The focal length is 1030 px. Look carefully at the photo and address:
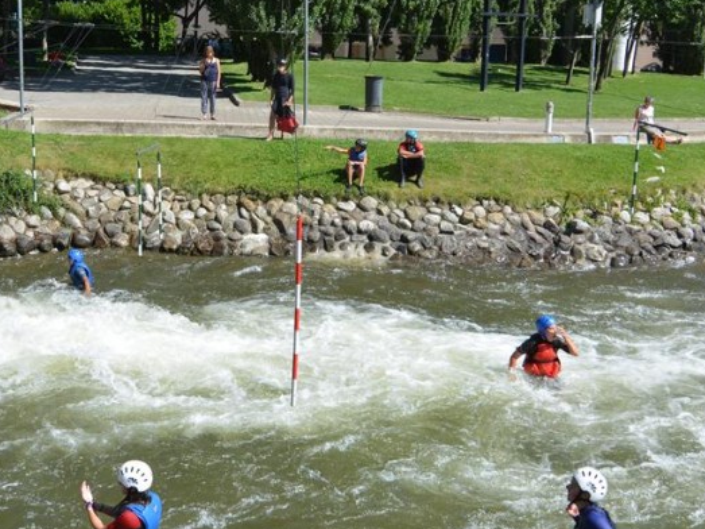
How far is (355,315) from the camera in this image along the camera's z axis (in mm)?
18403

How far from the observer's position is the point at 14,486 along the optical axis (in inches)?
449

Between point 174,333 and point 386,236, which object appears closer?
point 174,333

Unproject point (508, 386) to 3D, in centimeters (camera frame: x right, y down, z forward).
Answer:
(219, 172, 1494)

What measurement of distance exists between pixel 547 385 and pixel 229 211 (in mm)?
10575

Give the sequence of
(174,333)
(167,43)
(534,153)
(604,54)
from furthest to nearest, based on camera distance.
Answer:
1. (167,43)
2. (604,54)
3. (534,153)
4. (174,333)

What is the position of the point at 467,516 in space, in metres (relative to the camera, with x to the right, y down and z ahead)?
(1.23, 2.72, 11.39)

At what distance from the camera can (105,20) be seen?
191 feet

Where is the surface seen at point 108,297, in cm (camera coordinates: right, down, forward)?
(-454, 62, 1892)

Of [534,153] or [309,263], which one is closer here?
[309,263]

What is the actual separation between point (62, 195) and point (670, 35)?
47402 mm

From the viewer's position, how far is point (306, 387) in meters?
14.6

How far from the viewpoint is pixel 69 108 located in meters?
29.4

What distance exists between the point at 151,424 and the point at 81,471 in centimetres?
147

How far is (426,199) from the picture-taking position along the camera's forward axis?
2424 cm

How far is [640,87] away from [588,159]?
2316cm

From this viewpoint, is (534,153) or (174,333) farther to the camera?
(534,153)

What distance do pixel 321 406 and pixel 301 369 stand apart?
1427 millimetres

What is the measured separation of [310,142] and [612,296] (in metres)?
8.82

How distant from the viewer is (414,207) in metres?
24.0

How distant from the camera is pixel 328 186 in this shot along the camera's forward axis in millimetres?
24055

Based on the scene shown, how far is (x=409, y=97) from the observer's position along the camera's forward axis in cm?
3649

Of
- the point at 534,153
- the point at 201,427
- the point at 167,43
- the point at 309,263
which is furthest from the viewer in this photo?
the point at 167,43
